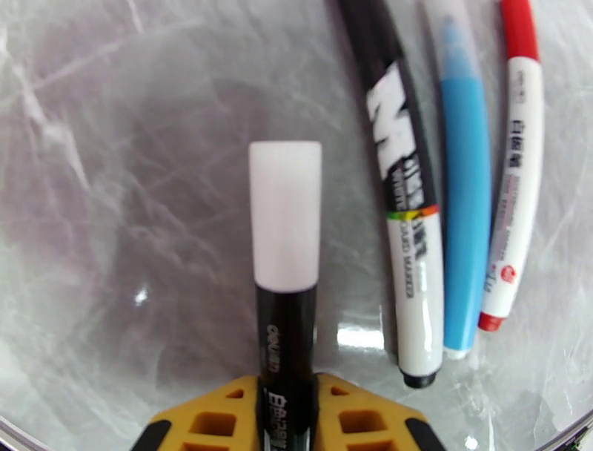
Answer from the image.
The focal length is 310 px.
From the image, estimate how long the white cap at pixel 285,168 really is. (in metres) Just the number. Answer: 0.031
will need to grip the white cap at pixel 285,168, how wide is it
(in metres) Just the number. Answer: 0.014
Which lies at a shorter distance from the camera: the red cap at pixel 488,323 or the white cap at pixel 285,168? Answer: white cap
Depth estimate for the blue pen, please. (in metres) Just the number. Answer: 0.077
